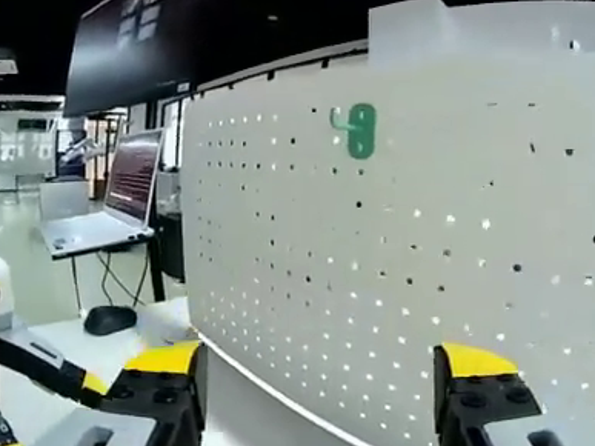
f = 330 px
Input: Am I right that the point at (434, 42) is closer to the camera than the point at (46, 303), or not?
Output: no
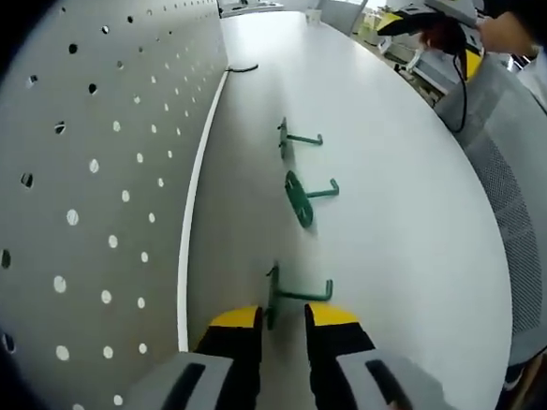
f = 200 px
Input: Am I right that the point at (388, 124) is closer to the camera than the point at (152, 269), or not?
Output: no
